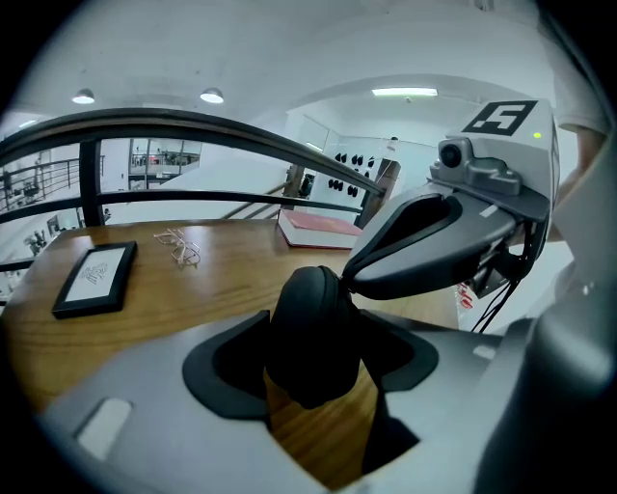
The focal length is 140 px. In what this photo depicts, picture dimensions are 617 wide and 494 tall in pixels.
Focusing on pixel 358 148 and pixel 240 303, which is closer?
pixel 240 303

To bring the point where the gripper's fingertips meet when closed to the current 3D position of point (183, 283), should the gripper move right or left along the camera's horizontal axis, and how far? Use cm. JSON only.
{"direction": "left", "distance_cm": 18.4}

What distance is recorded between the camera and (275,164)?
2.150 metres

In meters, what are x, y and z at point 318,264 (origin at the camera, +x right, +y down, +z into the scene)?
(0.019, 0.048, 0.313)

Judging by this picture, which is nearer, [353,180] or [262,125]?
[353,180]

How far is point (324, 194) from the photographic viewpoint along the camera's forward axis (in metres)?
3.925

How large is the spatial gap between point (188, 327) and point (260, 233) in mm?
279

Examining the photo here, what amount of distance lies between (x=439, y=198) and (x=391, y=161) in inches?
51.23

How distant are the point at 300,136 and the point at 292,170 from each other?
157.7cm

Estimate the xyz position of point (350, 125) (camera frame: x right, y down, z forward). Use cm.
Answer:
(108.0, -313.3, 320.7)

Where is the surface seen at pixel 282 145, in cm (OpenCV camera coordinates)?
(-9.4, -33.7, 44.3)

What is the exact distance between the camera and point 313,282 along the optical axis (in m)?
0.103

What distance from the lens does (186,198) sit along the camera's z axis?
1.141ft

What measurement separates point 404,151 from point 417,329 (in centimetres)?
378.8

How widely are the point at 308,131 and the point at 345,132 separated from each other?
1.131 m

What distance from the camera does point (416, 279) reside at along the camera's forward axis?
0.203 ft

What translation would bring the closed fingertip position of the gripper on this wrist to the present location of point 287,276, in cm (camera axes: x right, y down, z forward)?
(-4.7, 0.6, 13.8)

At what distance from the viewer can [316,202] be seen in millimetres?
724

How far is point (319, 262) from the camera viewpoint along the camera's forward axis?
321mm

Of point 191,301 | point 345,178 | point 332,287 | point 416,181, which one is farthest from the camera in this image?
point 416,181

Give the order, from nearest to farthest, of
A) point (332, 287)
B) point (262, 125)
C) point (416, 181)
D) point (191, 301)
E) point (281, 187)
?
1. point (332, 287)
2. point (191, 301)
3. point (281, 187)
4. point (416, 181)
5. point (262, 125)

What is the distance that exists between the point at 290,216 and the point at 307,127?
11.831ft

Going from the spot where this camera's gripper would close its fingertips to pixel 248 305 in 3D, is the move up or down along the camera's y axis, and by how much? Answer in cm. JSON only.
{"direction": "down", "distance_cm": 2.8}

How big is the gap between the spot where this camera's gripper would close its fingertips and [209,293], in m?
0.151

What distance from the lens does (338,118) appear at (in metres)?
3.107

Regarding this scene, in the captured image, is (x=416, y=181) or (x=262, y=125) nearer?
(x=416, y=181)

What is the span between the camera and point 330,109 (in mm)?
2836
